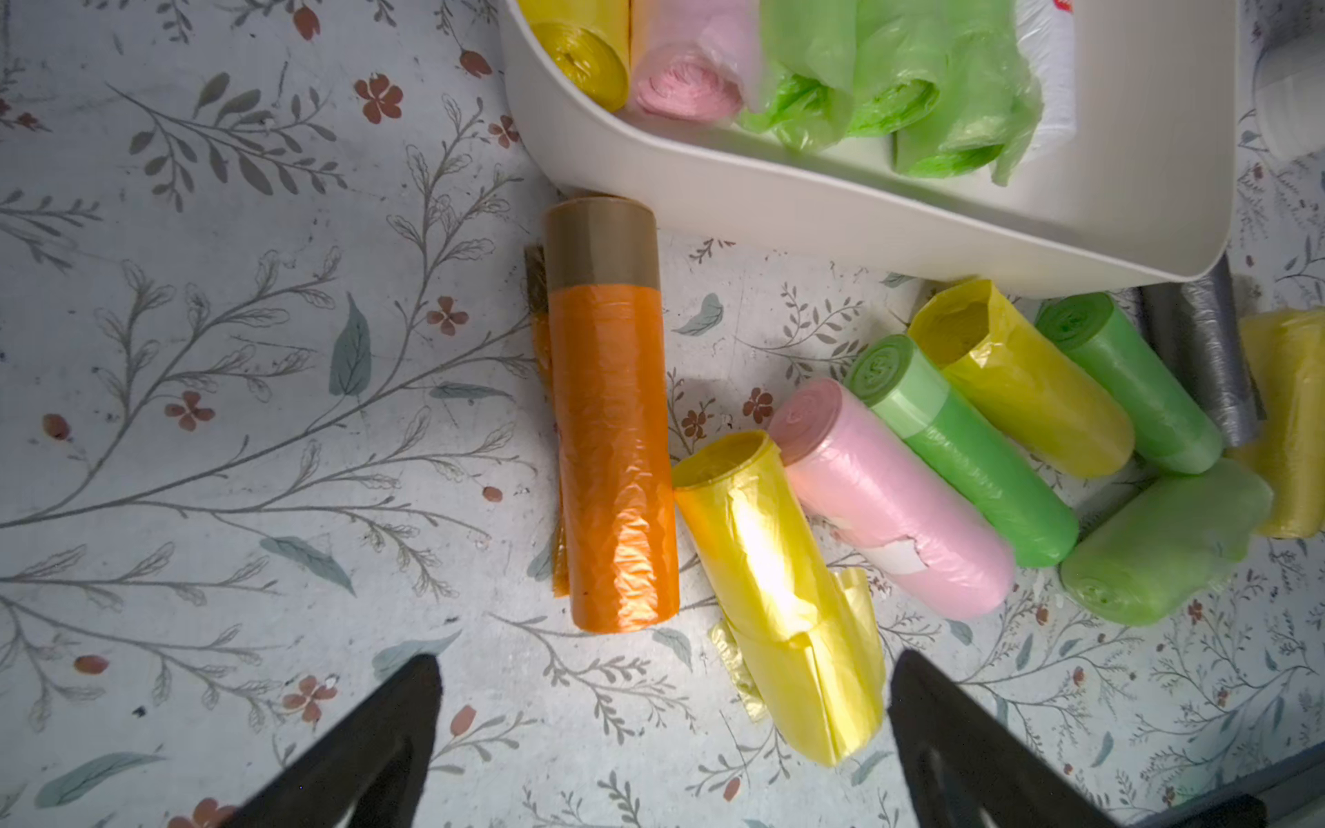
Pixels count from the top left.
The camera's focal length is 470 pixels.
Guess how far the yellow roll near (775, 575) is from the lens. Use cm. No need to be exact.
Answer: 18 cm
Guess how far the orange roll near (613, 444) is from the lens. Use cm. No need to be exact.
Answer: 16 cm
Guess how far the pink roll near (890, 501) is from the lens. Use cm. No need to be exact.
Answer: 20 cm
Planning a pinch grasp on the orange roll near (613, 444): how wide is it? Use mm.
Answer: 42 mm
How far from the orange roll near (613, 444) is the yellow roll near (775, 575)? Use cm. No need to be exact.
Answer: 8 cm
